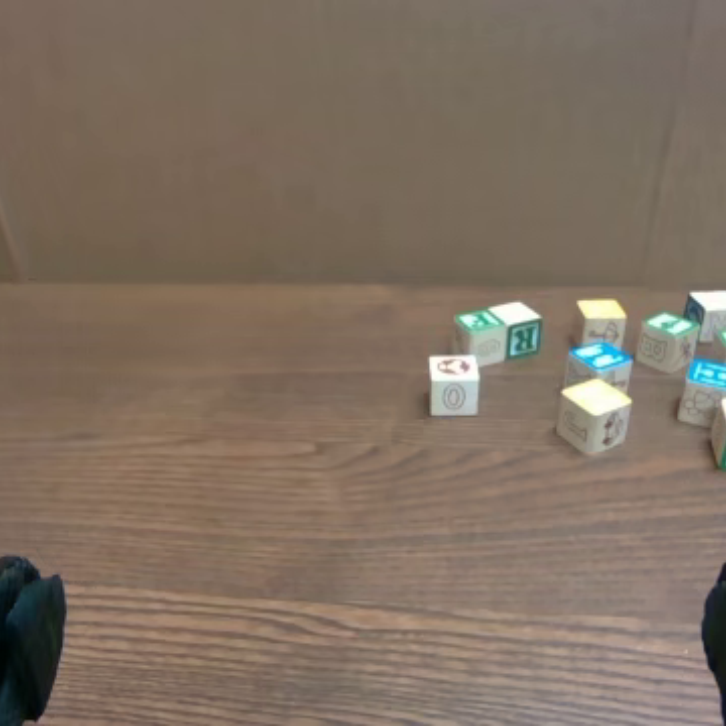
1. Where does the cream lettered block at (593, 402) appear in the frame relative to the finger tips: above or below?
above
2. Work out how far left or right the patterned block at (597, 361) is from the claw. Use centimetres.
right: 15.3
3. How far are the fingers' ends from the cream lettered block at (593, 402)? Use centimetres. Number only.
31.8
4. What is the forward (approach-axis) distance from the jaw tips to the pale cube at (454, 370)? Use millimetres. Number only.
308
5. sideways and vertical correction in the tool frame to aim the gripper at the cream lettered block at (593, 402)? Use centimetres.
right: 13.6; down: 11.5
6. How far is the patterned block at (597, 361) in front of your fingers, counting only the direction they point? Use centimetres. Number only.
31.1
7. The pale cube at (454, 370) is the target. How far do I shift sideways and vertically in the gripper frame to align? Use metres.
right: 0.060; down: 0.117
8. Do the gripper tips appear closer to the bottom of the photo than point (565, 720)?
no
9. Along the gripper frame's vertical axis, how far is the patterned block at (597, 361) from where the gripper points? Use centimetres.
down: 11.3
